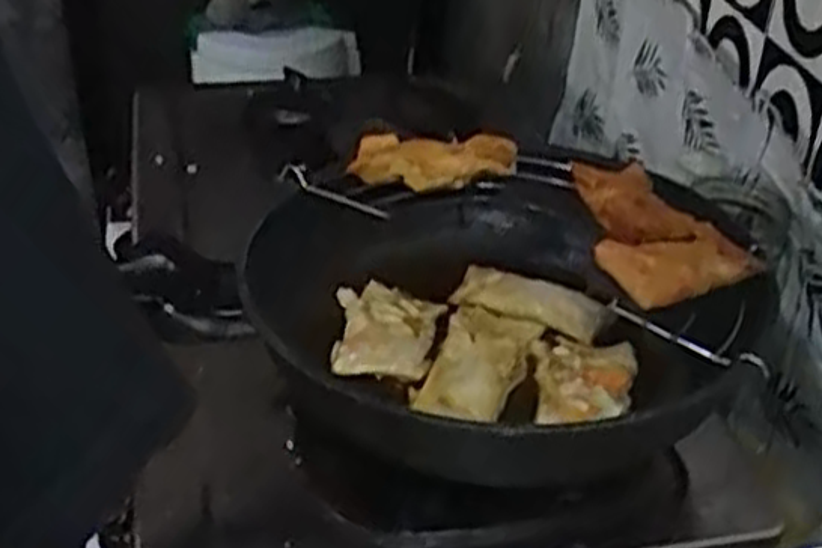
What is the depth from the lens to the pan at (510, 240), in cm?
61.4
